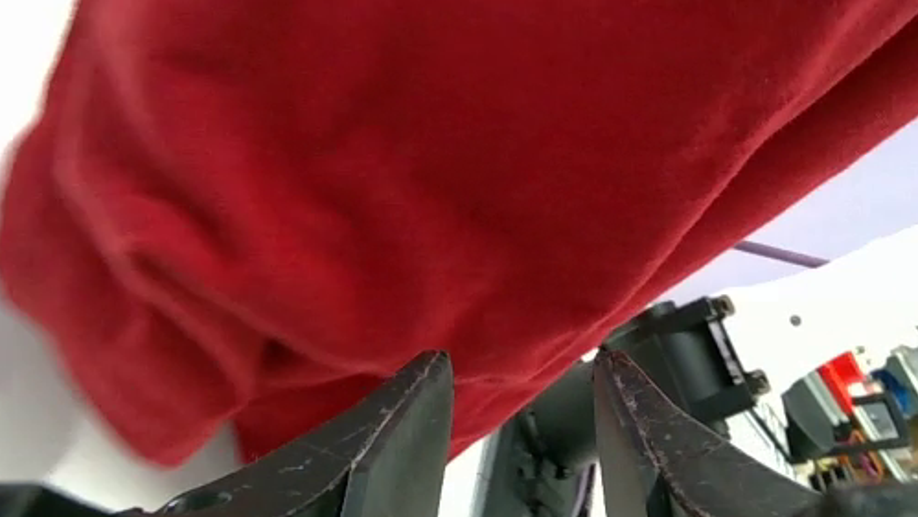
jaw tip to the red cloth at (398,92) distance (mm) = 63
